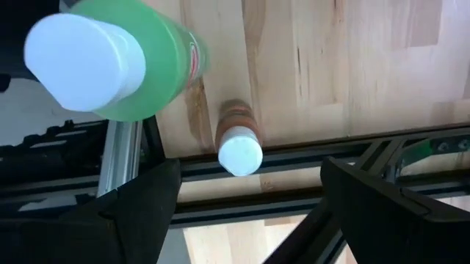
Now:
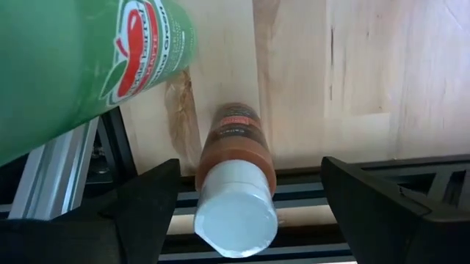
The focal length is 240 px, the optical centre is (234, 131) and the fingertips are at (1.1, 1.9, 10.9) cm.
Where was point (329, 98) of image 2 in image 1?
[299, 94]
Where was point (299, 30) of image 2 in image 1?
[276, 50]
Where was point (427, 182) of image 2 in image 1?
[365, 148]
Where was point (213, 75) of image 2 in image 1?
[219, 81]
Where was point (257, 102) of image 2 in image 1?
[250, 98]
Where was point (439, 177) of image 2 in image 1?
[373, 144]
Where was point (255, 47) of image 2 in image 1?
[247, 61]
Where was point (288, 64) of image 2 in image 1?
[270, 72]
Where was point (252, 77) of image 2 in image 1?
[245, 81]
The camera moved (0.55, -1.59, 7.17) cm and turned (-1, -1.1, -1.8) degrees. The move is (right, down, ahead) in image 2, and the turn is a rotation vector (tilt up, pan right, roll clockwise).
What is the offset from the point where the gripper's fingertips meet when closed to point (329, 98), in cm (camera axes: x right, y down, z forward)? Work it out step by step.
Match in image 1: (299, 94)
Lens distortion: small
Corrected for the turn = (299, 94) rotated by (1, 1.1, 1.8) degrees = (305, 92)
Disparity in x = 305 - 329 = -24 px
Pixels from centre = 305 - 234 = 71 px
Depth = (focal length * move right - pixels from centre * move ahead) / disparity = (240 * 0.55 - 71 * 7.17) / (-24) = (132 - 509.07) / (-24) = -377.07 / (-24) = 15.7 cm
Right of the camera = (x - centre x) * depth / focal length = (329 - 234) * 15.7 / 240 = 6.2 cm
Down from the camera = (y - centre y) * depth / focal length = (98 - 131) * 15.7 / 240 = -2.2 cm
From the fingertips = (right, down, depth) - fingertips = (6.2, -2.2, 15.7) - (1.1, 1.9, 10.9) = (5.1, -4.1, 4.8) cm
Would closing now pinch that exact spot? no
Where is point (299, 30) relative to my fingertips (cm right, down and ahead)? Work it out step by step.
Match in image 1: (276, 50)
Lens distortion: small
Corrected for the turn = (276, 50) rotated by (1, 1.1, 1.8) degrees = (284, 46)
Disparity in y = 46 - 30 = 16 px
Pixels from centre = 46 - 131 = -85 px
Depth = (focal length * move down - pixels from centre * move ahead) / disparity = (240 * (-1.59) - (-85) * 7.17) / 16 = (-381.6 - (-609.45)) / 16 = 227.85 / 16 = 14.2 cm
Right of the camera = (x - centre x) * depth / focal length = (299 - 234) * 14.2 / 240 = 3.8 cm
Down from the camera = (y - centre y) * depth / focal length = (30 - 131) * 14.2 / 240 = -6.0 cm
From the fingertips = (right, down, depth) - fingertips = (3.8, -6.0, 14.2) - (1.1, 1.9, 10.9) = (2.7, -7.9, 3.3) cm
Would closing now pinch that exact spot? no
